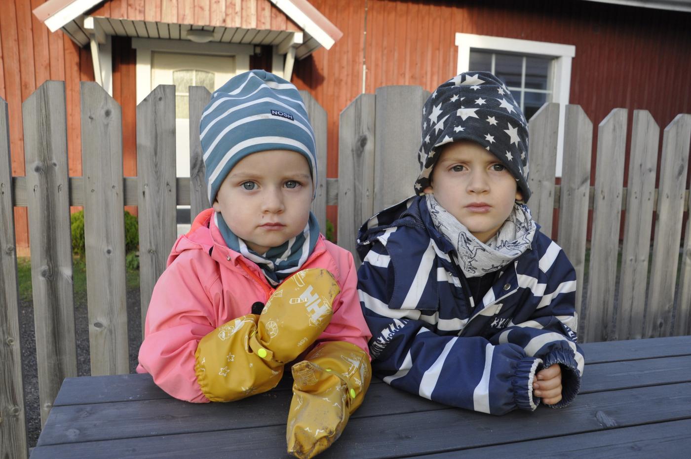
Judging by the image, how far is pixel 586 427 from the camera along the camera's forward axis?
4.17 feet

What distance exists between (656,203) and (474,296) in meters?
2.39

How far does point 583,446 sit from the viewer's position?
1182 millimetres

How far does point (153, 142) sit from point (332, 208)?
190 inches

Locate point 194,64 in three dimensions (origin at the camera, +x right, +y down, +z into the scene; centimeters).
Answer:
(-196, -214, 671)

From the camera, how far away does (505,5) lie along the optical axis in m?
7.60

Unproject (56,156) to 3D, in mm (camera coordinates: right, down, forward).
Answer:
(-1215, -308, 2170)

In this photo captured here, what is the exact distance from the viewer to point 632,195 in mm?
3254

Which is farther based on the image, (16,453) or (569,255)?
(569,255)

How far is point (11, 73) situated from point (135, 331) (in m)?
3.85

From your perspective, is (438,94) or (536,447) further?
(438,94)

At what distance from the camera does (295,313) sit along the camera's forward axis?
1224mm

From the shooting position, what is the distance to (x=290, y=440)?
1.07 metres

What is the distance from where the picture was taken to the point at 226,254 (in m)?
1.46

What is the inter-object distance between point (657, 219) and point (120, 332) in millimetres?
3306

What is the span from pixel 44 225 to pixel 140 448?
1.45 m

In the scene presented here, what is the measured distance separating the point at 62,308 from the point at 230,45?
16.9 feet

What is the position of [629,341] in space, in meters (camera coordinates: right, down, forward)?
(1.08, 0.43, 1.97)

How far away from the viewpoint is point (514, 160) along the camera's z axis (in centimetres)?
164

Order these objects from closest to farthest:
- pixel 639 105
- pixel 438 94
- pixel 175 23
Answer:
pixel 438 94 < pixel 175 23 < pixel 639 105

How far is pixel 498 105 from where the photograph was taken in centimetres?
168

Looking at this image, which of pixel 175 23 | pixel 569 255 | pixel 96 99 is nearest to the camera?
pixel 96 99

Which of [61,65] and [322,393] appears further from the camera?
[61,65]
